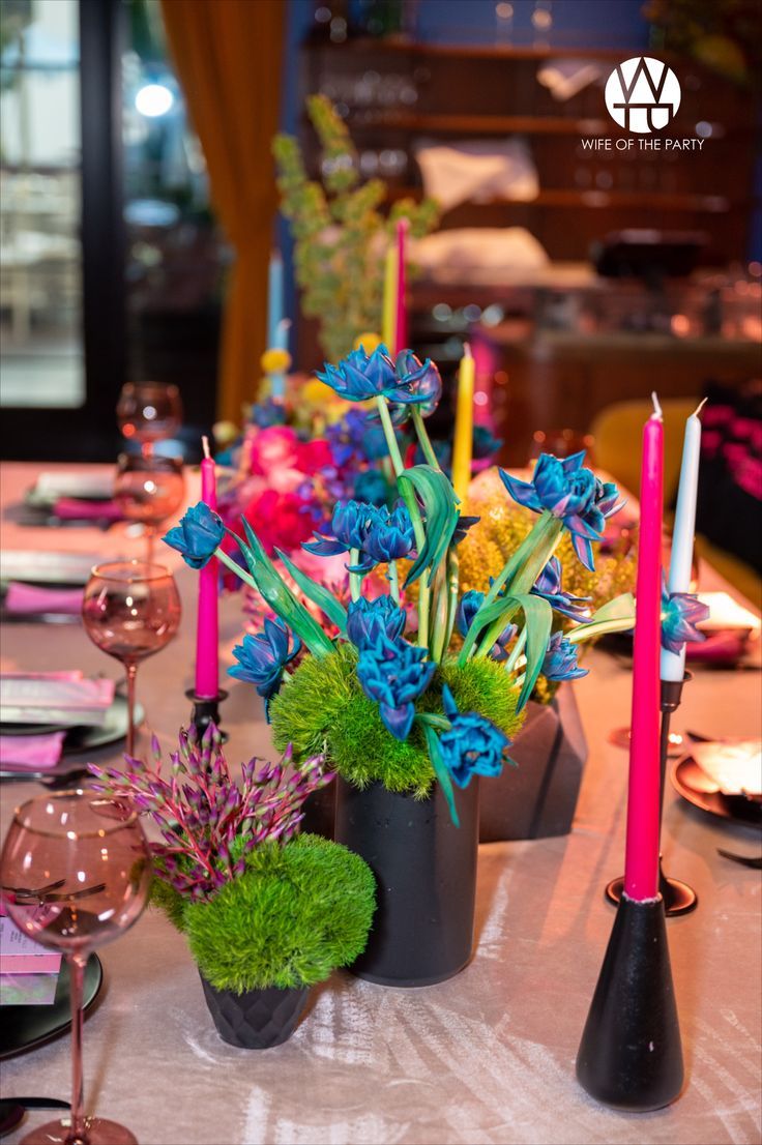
### what depth is the pink taper candle near [645, 676] at
1.21 m.

### What is the distance between the camera and the light blue taper candle near [684, 535]?
1.42 m.

### What depth would a depth sensor at the camera report for the black candle holder near [666, 885]?
1.56 m.

### What's the range from the camera to the spot at pixel [331, 695]?
1.33 m.

### Range to the black vase near [412, 879]?
1.36 m.

